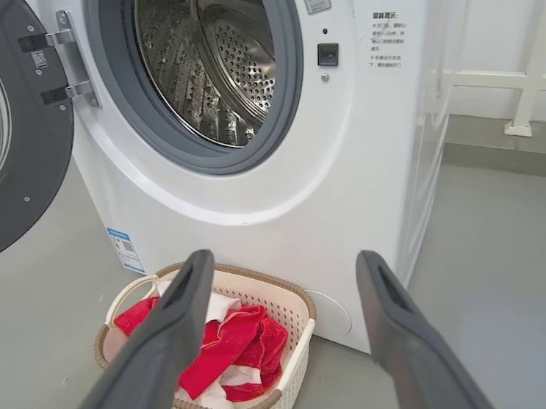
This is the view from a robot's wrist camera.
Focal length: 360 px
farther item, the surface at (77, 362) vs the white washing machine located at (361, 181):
surface at (77, 362)
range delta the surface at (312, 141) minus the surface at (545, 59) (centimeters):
-56.5
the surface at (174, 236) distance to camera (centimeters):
65.2
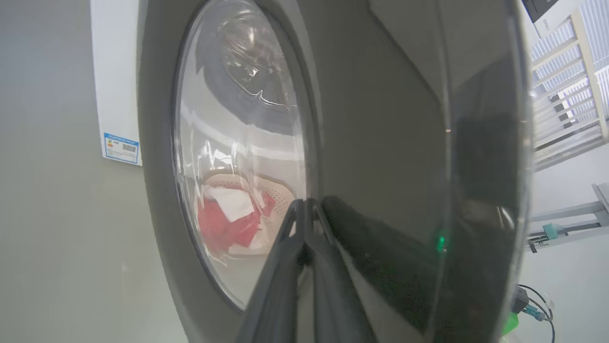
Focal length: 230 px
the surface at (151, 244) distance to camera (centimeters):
59.5
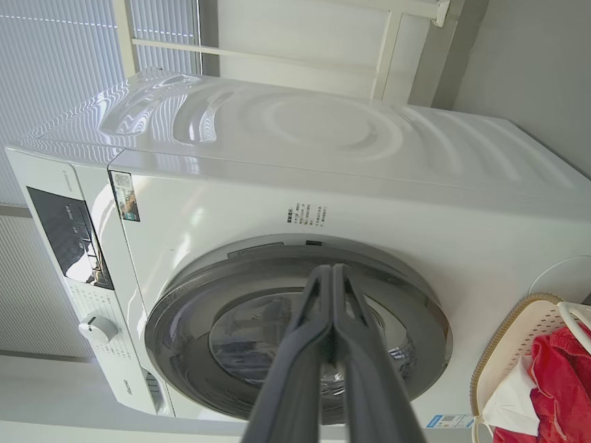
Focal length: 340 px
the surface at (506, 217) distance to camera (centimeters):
40.6
